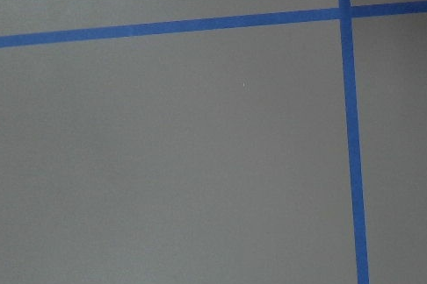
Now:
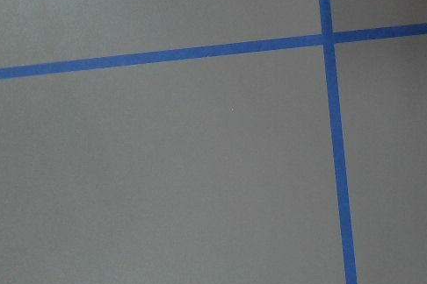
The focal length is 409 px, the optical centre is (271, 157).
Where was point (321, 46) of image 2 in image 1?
[337, 21]
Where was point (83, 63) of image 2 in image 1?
[88, 32]
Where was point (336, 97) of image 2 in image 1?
[352, 74]
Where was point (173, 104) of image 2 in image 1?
[182, 78]
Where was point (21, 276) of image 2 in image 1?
[22, 252]
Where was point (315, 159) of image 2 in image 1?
[329, 138]
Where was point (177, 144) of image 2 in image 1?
[185, 119]
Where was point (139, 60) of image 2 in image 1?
[147, 31]
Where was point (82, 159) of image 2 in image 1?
[86, 133]
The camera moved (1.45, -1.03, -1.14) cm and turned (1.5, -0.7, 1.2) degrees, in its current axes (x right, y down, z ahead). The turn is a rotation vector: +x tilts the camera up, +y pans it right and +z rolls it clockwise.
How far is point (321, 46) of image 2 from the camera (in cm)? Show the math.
In image 1: (337, 21)
Lens distortion: small
Without the rotation = (337, 21) rotated by (-1.5, 0.7, -1.2) degrees = (339, 31)
Shift in x = 339 - 321 = 18 px
Pixels from centre = 339 - 271 = 68 px
Depth = (focal length * move right - pixels from centre * move ahead) / shift = (409 * 1.45 - 68 * (-1.14)) / 18 = (593.05 - (-77.52)) / 18 = 670.57 / 18 = 37.3 cm
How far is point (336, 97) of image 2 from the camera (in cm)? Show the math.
In image 1: (352, 74)
Lens distortion: small
Without the rotation = (352, 74) rotated by (-1.5, 0.7, -1.2) degrees = (355, 83)
Shift in x = 355 - 336 = 19 px
Pixels from centre = 355 - 271 = 84 px
Depth = (focal length * move right - pixels from centre * move ahead) / shift = (409 * 1.45 - 84 * (-1.14)) / 19 = (593.05 - (-95.76)) / 19 = 688.81 / 19 = 36.3 cm
